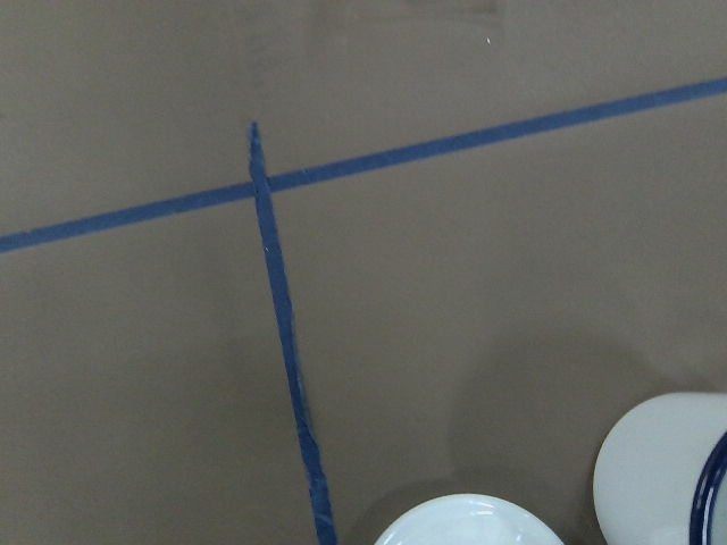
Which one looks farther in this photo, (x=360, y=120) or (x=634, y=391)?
(x=360, y=120)

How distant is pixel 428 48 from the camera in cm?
31.3

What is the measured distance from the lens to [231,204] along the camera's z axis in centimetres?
29.7

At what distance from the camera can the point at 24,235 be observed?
0.975 feet

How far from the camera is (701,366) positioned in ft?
0.90

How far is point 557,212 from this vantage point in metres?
0.29

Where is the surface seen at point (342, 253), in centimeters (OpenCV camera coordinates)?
(-1.2, -1.2, 29.0)

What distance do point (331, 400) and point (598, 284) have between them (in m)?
0.15

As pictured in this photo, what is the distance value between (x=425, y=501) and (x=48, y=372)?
0.21 metres

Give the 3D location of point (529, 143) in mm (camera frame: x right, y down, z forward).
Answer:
(94, -75, 299)

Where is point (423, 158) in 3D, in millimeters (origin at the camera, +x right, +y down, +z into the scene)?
(33, -66, 299)

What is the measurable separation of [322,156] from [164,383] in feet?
0.49

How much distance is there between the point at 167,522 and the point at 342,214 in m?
0.18

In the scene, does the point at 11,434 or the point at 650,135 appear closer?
the point at 11,434

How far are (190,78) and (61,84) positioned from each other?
3.06 inches

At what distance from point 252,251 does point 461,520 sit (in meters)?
0.17

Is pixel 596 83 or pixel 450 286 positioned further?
pixel 596 83

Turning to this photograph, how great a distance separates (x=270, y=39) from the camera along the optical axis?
31.6 centimetres

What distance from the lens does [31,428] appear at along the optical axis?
277 millimetres

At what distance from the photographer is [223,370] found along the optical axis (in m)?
0.28

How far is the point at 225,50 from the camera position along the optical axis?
0.32m
